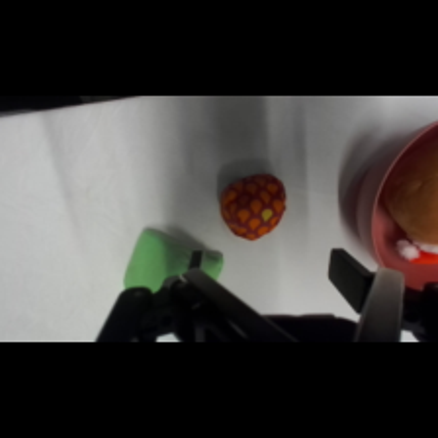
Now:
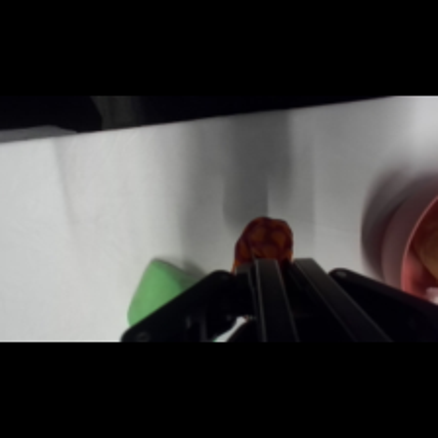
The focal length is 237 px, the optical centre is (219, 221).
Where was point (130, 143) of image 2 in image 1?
[115, 115]
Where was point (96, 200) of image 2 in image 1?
[86, 173]
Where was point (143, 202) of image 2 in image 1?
[132, 173]
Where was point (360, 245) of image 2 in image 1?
[338, 206]
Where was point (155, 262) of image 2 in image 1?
[147, 231]
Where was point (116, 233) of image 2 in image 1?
[107, 205]
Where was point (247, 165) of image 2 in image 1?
[230, 133]
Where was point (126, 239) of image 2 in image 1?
[117, 210]
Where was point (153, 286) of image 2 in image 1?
[147, 252]
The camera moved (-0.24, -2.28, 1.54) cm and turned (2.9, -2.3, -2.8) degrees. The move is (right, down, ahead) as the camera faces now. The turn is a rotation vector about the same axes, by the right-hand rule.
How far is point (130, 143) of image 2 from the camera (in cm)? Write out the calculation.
Same point in image 1: (115, 115)
Lens distortion: small
Without the rotation = (115, 115) rotated by (-2.9, 2.3, 2.8) degrees = (133, 126)
Parallax in y = 126 - 143 = -17 px
Pixels from centre = 126 - 221 = -95 px
Depth = (focal length * move down - pixels from centre * move ahead) / parallax = (237 * (-2.28) - (-95) * 1.54) / (-17) = (-540.36 - (-146.3)) / (-17) = -394.06 / (-17) = 23.2 cm
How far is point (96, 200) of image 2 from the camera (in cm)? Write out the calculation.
Same point in image 1: (86, 173)
Lens distortion: small
Without the rotation = (86, 173) rotated by (-2.9, 2.3, 2.8) degrees = (102, 180)
Parallax in y = 180 - 200 = -20 px
Pixels from centre = 180 - 221 = -41 px
Depth = (focal length * move down - pixels from centre * move ahead) / parallax = (237 * (-2.28) - (-41) * 1.54) / (-20) = (-540.36 - (-63.14)) / (-20) = -477.22 / (-20) = 23.9 cm
